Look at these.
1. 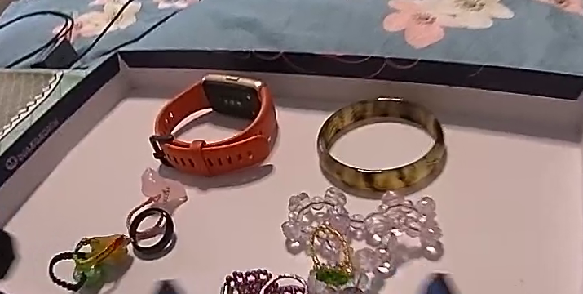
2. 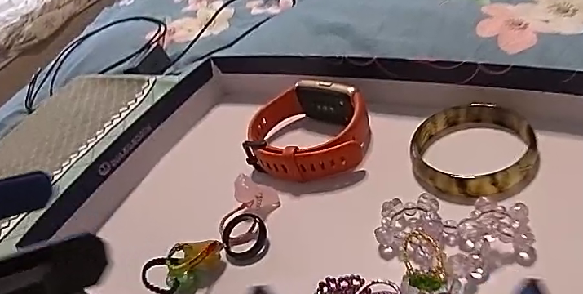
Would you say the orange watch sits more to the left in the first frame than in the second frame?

Yes.

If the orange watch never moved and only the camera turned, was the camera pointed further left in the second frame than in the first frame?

Yes.

